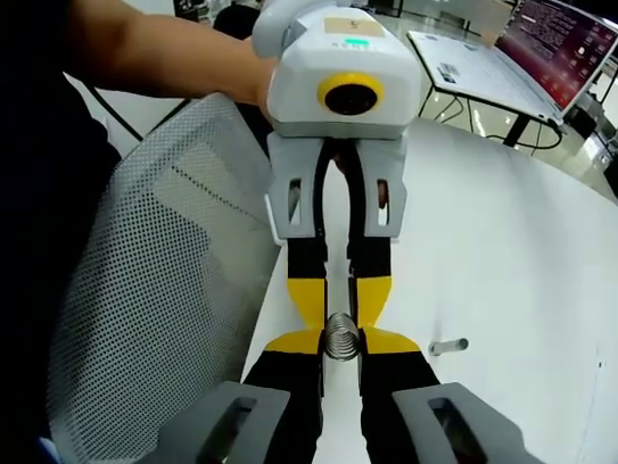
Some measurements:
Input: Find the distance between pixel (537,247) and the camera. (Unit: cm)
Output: 25.6 cm
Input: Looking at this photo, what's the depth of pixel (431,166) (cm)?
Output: 34.5 cm
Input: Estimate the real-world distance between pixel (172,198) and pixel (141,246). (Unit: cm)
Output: 5.1 cm
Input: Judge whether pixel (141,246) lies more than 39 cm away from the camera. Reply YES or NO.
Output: NO
